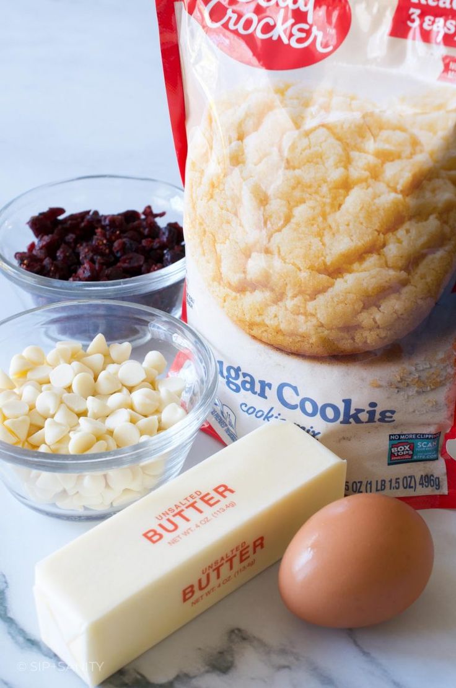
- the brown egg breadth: 1.8 in.
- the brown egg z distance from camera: 18.6 in.
